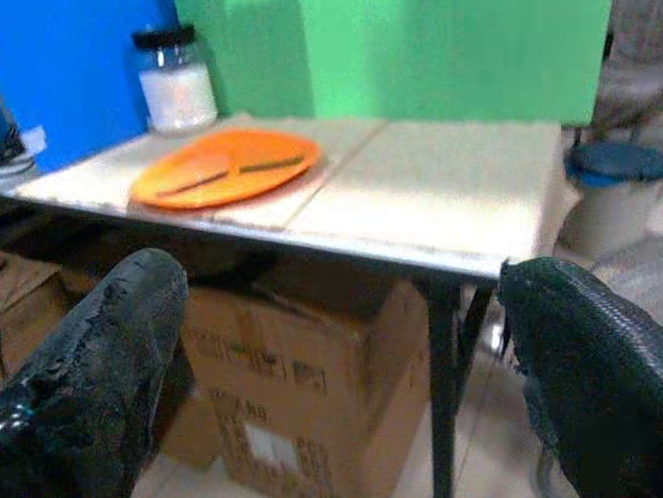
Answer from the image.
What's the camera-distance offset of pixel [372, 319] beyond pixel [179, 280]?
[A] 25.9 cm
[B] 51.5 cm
B
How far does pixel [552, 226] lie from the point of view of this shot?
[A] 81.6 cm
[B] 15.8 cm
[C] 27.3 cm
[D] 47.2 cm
D
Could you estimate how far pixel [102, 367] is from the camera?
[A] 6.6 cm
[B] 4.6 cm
A
